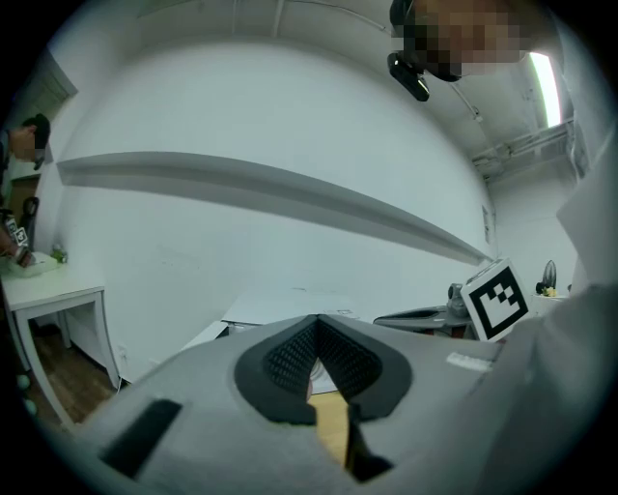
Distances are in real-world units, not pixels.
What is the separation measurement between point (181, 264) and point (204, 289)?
0.557 feet

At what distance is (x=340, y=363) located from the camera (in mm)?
78

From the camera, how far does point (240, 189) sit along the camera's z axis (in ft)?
2.179

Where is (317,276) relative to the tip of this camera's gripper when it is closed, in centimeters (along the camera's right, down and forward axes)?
(2.3, 10.1, 63.6)

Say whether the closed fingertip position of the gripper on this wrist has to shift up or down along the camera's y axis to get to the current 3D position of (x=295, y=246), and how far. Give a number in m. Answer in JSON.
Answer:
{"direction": "up", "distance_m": 0.055}

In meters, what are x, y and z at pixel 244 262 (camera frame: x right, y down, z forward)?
(-0.315, 0.076, 0.653)

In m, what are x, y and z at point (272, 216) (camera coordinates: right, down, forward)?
(-0.191, -0.151, 0.703)

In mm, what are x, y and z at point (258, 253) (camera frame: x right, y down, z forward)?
(-253, 35, 673)

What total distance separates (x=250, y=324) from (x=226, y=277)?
0.435m

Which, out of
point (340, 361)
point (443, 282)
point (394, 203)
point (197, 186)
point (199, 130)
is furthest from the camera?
point (443, 282)

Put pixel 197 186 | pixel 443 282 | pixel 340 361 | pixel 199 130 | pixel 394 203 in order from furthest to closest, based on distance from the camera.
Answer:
1. pixel 443 282
2. pixel 394 203
3. pixel 197 186
4. pixel 199 130
5. pixel 340 361

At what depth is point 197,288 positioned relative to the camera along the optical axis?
22.88 inches

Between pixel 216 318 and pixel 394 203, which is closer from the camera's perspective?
pixel 216 318

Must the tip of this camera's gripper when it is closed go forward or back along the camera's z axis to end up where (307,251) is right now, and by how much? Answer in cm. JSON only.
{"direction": "forward", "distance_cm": 63.1}

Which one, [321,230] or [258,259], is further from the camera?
[321,230]

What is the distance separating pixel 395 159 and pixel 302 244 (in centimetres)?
80.0

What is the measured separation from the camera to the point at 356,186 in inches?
26.41

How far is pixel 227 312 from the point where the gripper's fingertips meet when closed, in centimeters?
30.2

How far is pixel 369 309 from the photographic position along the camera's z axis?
32.60 inches

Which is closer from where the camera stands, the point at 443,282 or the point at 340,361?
the point at 340,361

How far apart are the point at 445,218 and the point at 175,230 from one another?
1.802 meters

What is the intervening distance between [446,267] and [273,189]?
165.5 centimetres

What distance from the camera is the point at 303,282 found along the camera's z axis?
0.724 metres

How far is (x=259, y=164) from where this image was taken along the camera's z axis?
0.554 meters

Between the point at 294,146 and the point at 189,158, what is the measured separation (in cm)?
49.0

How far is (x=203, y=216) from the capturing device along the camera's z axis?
60.8 cm

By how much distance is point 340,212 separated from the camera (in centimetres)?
80.7
